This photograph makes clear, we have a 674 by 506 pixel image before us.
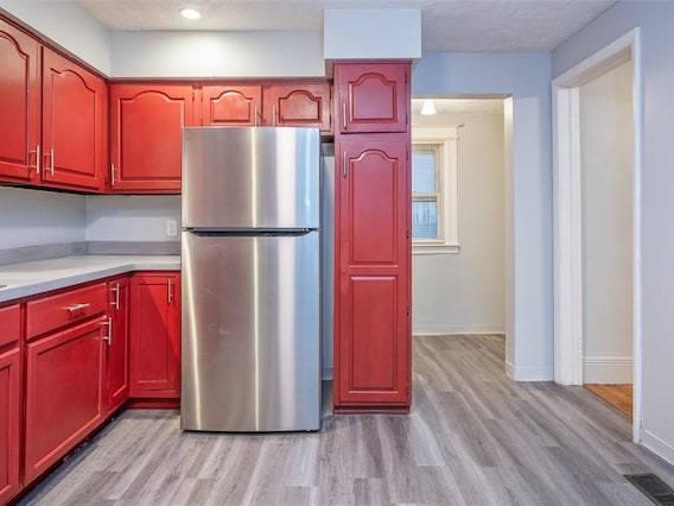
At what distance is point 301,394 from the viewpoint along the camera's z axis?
7.53 ft

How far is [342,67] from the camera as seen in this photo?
2538 millimetres

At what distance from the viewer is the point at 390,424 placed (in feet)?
8.00

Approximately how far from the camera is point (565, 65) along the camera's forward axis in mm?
2924

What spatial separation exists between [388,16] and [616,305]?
8.10 feet

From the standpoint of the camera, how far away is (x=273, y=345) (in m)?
2.28

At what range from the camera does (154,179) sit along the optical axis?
2746mm

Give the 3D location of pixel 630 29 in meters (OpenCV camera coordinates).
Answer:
(1.52, -1.16, 2.28)

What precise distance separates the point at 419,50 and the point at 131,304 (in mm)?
2172

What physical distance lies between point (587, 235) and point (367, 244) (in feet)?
5.48

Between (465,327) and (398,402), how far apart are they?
2284 mm

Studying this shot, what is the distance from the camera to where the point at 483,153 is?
15.1ft

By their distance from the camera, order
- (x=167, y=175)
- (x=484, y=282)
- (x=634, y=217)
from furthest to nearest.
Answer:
(x=484, y=282) → (x=167, y=175) → (x=634, y=217)

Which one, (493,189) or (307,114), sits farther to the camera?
(493,189)

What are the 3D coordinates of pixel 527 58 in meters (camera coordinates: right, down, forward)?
(1.35, -1.37, 3.11)

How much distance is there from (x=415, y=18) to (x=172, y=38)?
1504mm

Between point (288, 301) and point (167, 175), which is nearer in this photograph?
point (288, 301)

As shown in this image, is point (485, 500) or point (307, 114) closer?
point (485, 500)

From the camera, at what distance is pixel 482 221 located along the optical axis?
461 centimetres

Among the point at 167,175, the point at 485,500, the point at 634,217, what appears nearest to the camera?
the point at 485,500

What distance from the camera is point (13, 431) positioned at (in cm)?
158

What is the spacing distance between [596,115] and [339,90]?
1.88 metres

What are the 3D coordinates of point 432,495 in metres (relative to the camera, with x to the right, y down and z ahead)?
(0.38, 0.98, 1.77)
